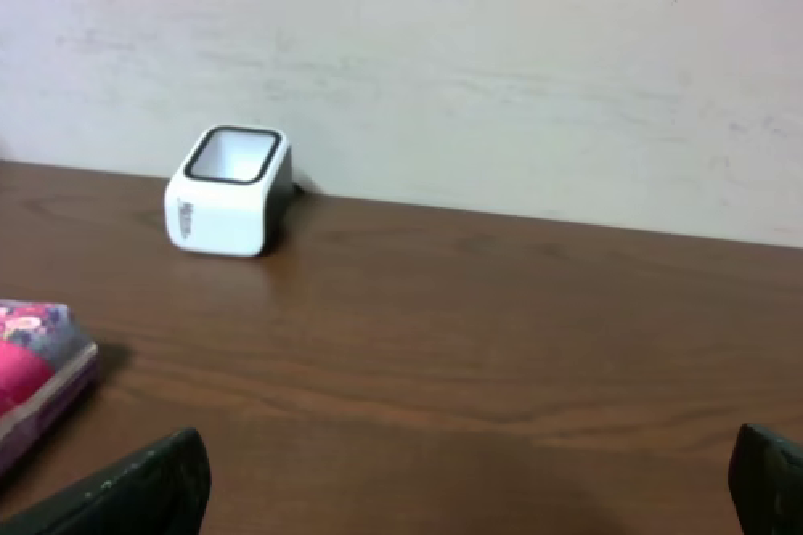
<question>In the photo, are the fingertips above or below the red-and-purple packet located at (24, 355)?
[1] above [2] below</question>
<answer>[2] below</answer>
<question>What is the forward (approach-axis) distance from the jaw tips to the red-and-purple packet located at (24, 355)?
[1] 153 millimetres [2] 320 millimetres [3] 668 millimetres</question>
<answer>[1] 153 millimetres</answer>
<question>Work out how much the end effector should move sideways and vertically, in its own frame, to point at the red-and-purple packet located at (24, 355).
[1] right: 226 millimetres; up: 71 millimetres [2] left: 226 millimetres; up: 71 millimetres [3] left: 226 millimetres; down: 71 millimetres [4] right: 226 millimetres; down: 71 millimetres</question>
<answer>[3] left: 226 millimetres; down: 71 millimetres</answer>
